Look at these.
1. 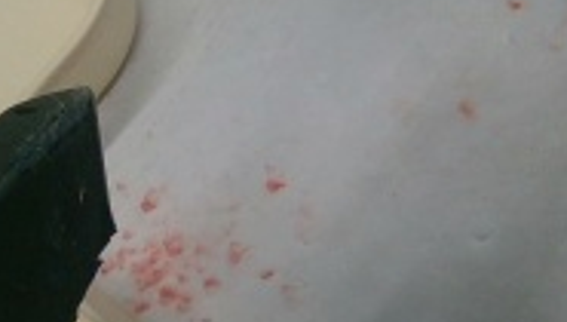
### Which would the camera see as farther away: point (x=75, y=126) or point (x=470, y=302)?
point (x=470, y=302)

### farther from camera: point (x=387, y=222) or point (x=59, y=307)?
point (x=387, y=222)

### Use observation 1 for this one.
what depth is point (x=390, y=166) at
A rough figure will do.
15 centimetres

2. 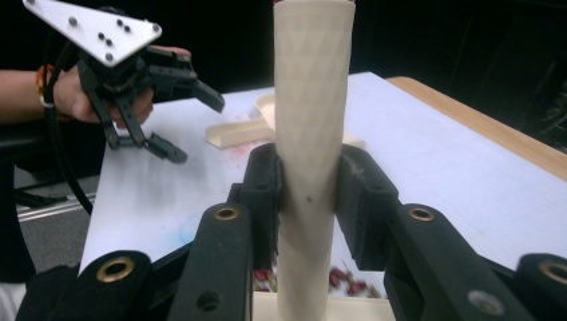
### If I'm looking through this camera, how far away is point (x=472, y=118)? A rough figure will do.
48 centimetres

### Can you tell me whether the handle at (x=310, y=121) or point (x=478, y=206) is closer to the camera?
the handle at (x=310, y=121)

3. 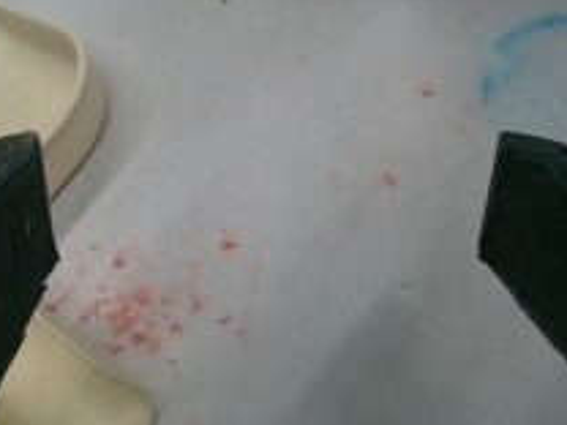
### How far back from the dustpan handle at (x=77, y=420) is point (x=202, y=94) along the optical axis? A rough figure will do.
5 centimetres

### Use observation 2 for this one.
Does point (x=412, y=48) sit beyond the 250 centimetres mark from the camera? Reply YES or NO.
NO

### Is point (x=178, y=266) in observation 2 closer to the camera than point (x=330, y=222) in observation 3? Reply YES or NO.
YES

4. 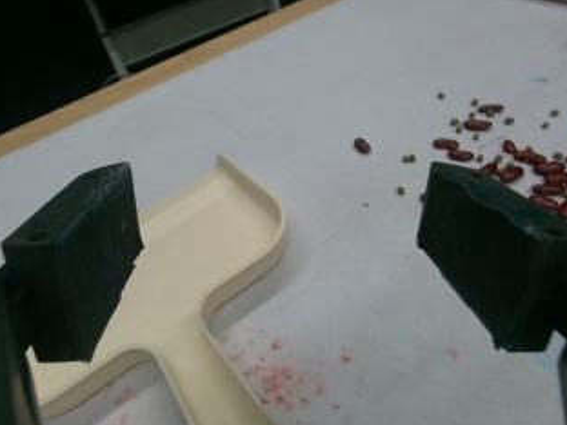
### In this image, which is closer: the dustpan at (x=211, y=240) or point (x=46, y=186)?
the dustpan at (x=211, y=240)

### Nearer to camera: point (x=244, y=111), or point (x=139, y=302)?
point (x=139, y=302)

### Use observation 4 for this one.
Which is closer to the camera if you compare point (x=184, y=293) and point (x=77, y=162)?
point (x=184, y=293)

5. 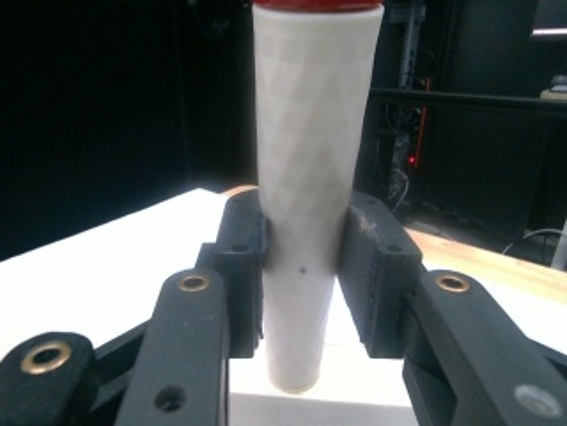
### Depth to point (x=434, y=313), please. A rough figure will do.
6 centimetres

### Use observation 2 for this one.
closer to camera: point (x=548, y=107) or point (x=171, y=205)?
point (x=171, y=205)

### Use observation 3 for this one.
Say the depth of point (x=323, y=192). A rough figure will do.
16 centimetres

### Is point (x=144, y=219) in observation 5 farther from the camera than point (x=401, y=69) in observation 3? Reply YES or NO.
YES

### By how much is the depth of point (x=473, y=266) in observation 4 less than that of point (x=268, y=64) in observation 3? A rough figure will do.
10 centimetres

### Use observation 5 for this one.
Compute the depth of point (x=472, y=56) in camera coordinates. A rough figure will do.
168 centimetres

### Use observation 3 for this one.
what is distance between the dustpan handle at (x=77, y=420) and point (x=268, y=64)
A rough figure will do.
12 centimetres

